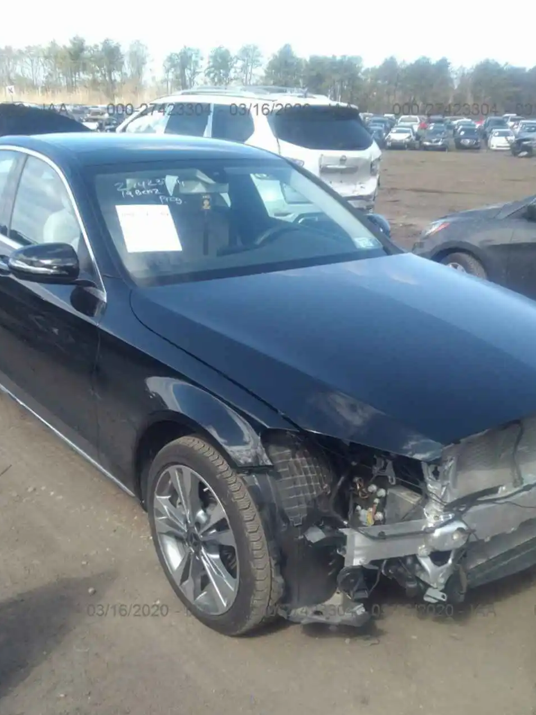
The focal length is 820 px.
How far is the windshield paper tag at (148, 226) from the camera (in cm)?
377.3
